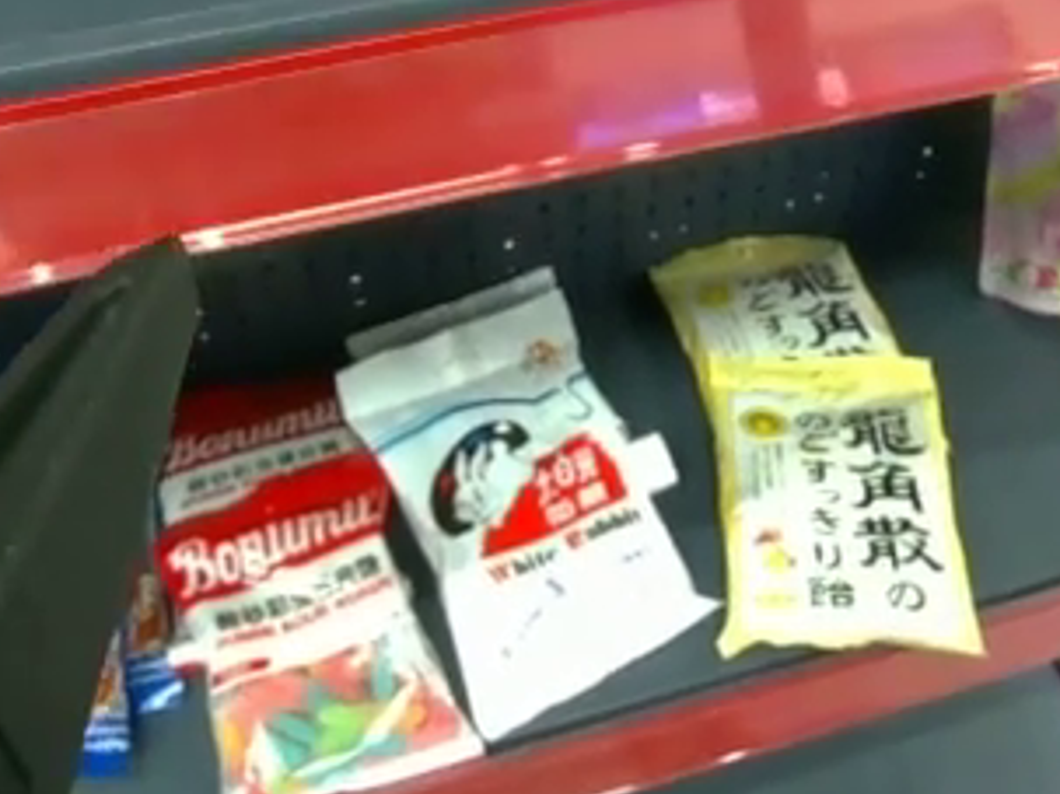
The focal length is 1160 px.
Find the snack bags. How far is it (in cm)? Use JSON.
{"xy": [841, 508], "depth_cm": 62.8}
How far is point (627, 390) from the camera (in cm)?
71.2
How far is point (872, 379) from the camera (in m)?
0.693
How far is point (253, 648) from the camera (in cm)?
57.3
